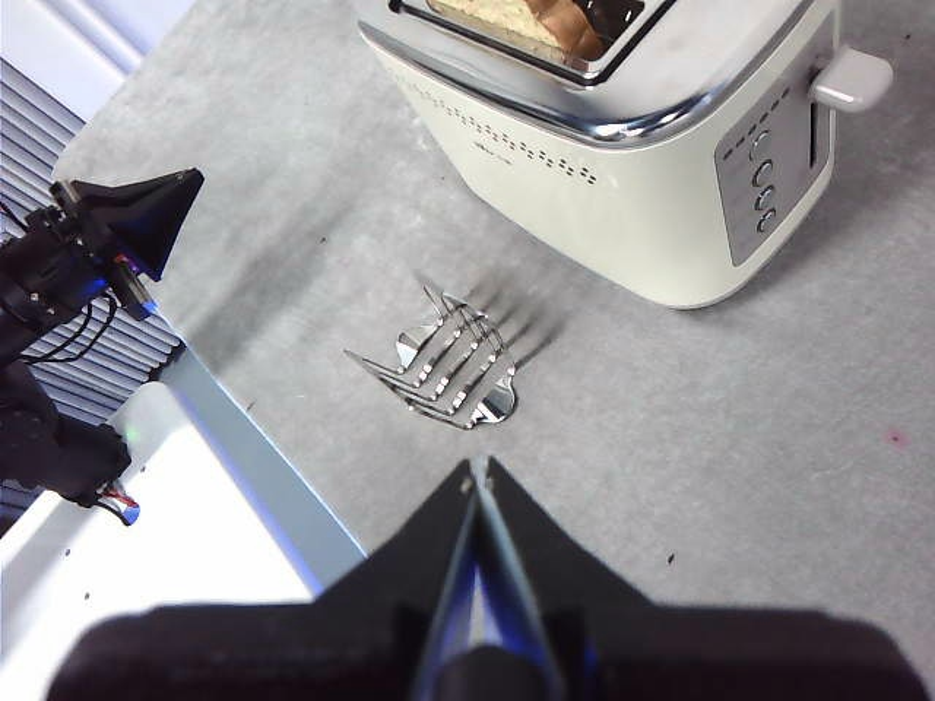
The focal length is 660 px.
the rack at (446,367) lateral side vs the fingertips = Left
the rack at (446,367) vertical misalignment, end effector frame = 11.3 cm down
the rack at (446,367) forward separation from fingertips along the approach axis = 33.5 cm
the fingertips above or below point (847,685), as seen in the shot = Above
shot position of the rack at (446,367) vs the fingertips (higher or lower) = Higher
